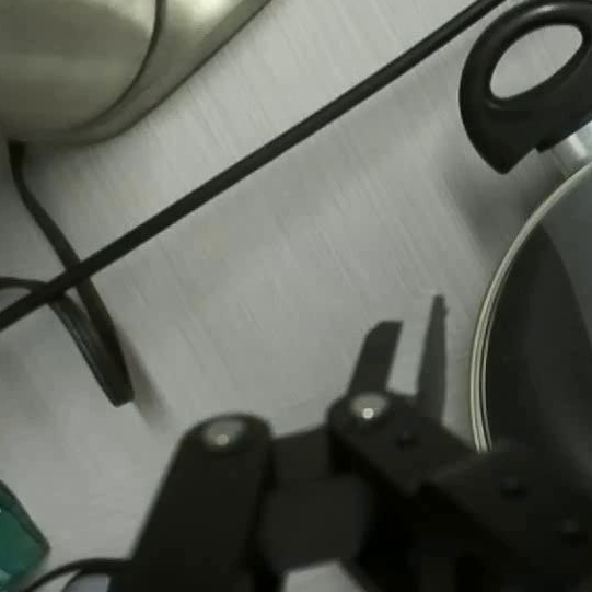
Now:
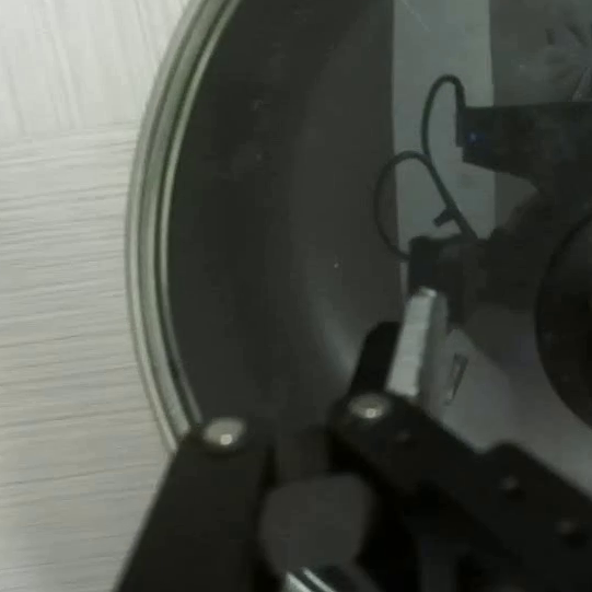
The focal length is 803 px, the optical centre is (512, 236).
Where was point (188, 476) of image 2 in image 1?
on the gripper
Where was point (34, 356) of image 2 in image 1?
hidden
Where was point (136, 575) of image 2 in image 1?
on the gripper
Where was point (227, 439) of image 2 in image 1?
on the gripper
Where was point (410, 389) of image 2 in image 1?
on the gripper
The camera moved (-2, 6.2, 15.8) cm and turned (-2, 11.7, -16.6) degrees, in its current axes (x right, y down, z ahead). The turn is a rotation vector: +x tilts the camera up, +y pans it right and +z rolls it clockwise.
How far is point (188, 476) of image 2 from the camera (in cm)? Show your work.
In image 1: it moves with the camera, so can't triangulate
Estimated depth: about 10.0 cm
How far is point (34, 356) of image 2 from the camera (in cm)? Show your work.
In image 1: hidden, so can't triangulate
Estimated depth: about 31.7 cm
